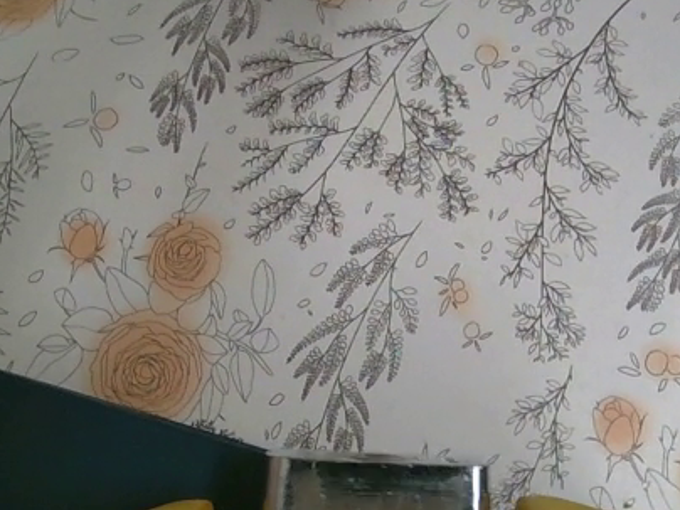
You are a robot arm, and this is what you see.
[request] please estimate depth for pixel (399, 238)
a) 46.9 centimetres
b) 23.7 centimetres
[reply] b) 23.7 centimetres
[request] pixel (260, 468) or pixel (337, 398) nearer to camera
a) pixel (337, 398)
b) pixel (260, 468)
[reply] b) pixel (260, 468)
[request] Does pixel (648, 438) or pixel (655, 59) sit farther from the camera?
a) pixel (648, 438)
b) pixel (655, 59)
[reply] b) pixel (655, 59)
